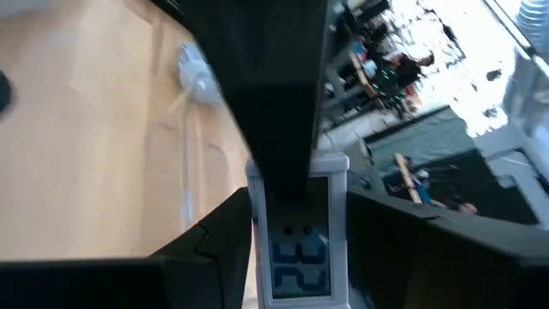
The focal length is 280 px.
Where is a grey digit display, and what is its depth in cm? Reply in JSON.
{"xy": [298, 223], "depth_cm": 9.6}
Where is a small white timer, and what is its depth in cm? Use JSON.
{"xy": [302, 279], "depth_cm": 10.0}
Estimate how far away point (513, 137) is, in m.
3.295
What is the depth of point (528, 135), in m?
3.230
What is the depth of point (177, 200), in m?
0.356
